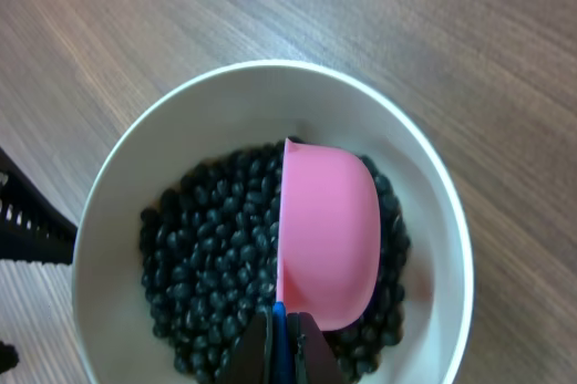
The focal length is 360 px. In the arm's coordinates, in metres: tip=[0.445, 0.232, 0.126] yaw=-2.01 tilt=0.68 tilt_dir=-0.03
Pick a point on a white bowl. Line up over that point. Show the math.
White bowl: at (251, 103)
Spot straight below the gripper: (283, 330)
Gap right in the picture: about -0.034 m
Gap up in the picture: about 0.092 m
Picture right, in the arm's axes = (cos(yaw), sin(yaw)) = (cos(-2.01), sin(-2.01)) = (-0.425, -0.905)
Picture up, in the arm's axes = (-sin(yaw), cos(yaw)) = (0.905, -0.425)
Move = gap right * picture right + gap up * picture up = -0.034 * (-0.425, -0.905) + 0.092 * (0.905, -0.425) = (0.098, -0.008) m
Target = tip + move = (0.445, 0.232) + (0.098, -0.008) = (0.543, 0.224) m
Distance to move = sqrt(0.098^2 + (-0.008)^2) = 0.098 m
Lined up before the move (within 0.02 m)? 0.098 >= 0.02, so no
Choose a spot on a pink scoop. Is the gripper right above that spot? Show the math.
Pink scoop: at (330, 227)
Spot straight below the gripper: (283, 330)
Gap right in the picture: about 0.007 m
Gap up in the picture: about 0.030 m
Picture right, in the arm's axes = (cos(yaw), sin(yaw)) = (cos(-2.01), sin(-2.01)) = (-0.425, -0.905)
Picture up, in the arm's axes = (-sin(yaw), cos(yaw)) = (0.905, -0.425)
Move = gap right * picture right + gap up * picture up = 0.007 * (-0.425, -0.905) + 0.030 * (0.905, -0.425) = (0.024, -0.019) m
Target = tip + move = (0.445, 0.232) + (0.024, -0.019) = (0.469, 0.213) m
Distance to move = sqrt(0.024^2 + (-0.019)^2) = 0.031 m
Lined up (within 0.02 m)? 0.031 >= 0.02, so no
